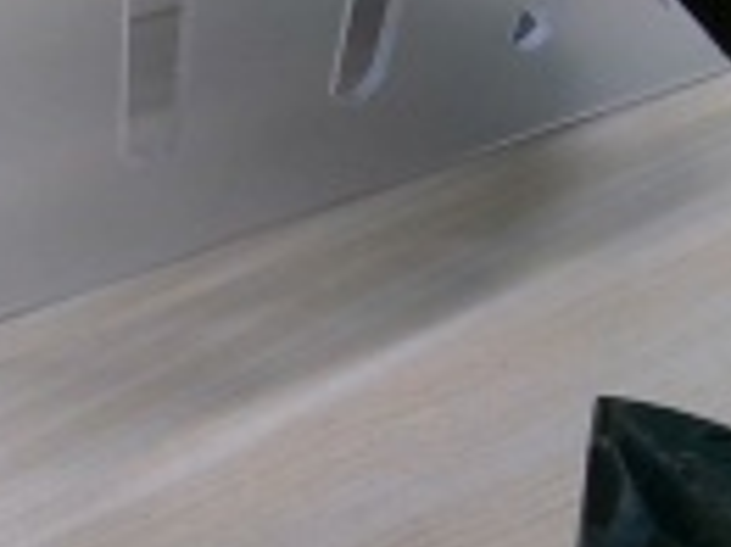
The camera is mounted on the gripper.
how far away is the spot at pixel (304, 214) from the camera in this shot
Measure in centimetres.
22.6
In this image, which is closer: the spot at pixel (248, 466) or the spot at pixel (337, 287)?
spot at pixel (248, 466)
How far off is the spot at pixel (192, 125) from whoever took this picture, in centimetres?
18.9
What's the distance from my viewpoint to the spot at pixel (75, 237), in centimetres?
18.9
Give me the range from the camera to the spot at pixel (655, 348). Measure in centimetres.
22.6
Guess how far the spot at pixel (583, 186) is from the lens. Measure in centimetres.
25.3
